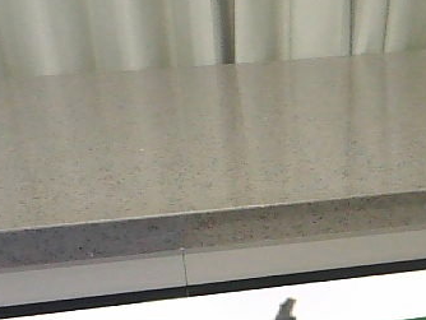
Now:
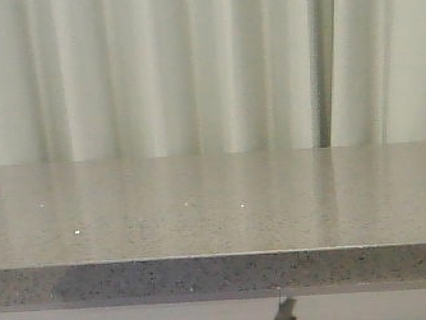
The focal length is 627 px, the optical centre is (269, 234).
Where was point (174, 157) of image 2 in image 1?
[67, 77]
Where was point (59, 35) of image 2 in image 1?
out of view
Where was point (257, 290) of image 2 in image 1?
[160, 250]
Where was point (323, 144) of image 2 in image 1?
[227, 59]
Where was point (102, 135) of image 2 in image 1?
out of view
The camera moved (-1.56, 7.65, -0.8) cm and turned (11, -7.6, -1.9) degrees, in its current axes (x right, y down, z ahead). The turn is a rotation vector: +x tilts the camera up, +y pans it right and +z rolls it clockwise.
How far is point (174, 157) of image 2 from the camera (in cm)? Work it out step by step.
Match in image 1: (67, 77)
Lens distortion: small
With the camera's turn undone = (67, 77) rotated by (-11, 7.6, 1.9) degrees = (163, 199)
Disparity in y = 199 - 157 = 42 px
Pixels from centre = 199 - 234 = -35 px
Depth = (focal length * move down - pixels from centre * move ahead) / disparity = (627 * 7.65 - (-35) * (-0.8)) / 42 = (4796.55 - 28) / 42 = 4768.55 / 42 = 113.5 cm
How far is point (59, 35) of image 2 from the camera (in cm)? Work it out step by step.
Match in image 1: out of view, so can't triangulate
Depth: about 106.6 cm
